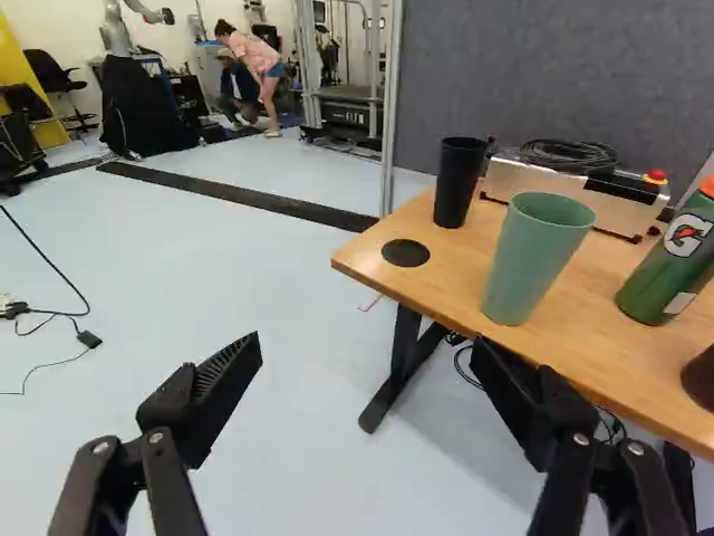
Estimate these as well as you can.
Q: What's the grasp width for the black cup at pixel [462, 153] (m)? Answer in JSON.
A: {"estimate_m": 0.073}
Q: How long do you think the green cup at pixel [547, 226] is (m)? Answer in JSON.
A: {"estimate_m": 0.177}
Q: What would you say the width of the green cup at pixel [547, 226] is (m)? Answer in JSON.
A: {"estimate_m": 0.077}
Q: Say the depth of the green cup at pixel [547, 226]. [m] Answer in JSON.
A: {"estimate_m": 0.270}
